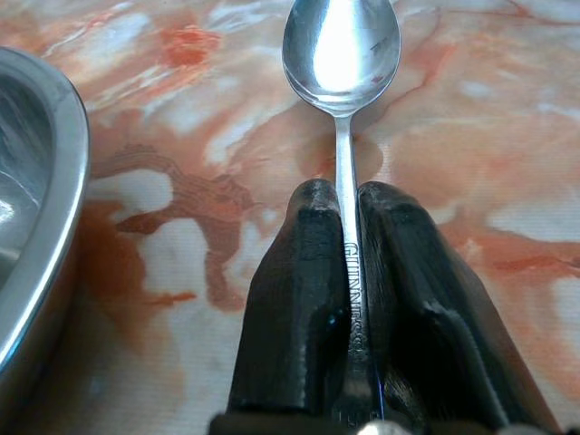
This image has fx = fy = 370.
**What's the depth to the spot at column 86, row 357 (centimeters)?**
About 9.3 centimeters from the camera.

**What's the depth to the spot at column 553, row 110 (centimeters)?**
About 13.3 centimeters from the camera.

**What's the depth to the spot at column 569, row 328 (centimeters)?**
About 8.7 centimeters from the camera.

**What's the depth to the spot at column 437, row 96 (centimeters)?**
About 14.0 centimeters from the camera.

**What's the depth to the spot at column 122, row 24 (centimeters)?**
About 20.3 centimeters from the camera.

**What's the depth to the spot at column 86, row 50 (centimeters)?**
About 18.9 centimeters from the camera.

